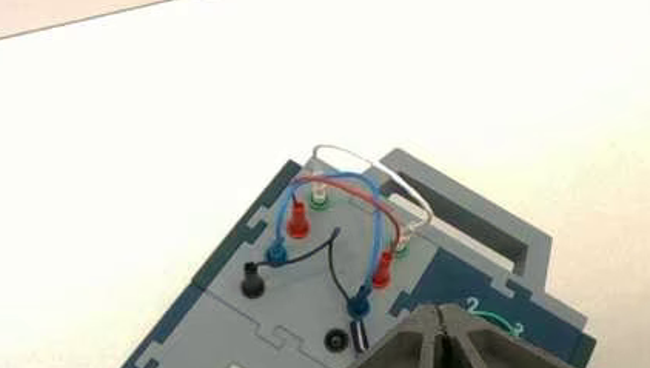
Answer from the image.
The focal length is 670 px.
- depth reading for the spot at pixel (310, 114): 551 mm
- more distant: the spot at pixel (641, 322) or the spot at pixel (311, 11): the spot at pixel (311, 11)
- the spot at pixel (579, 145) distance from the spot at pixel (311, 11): 263 mm
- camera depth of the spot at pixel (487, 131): 555 mm
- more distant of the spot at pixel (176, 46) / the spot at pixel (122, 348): the spot at pixel (176, 46)
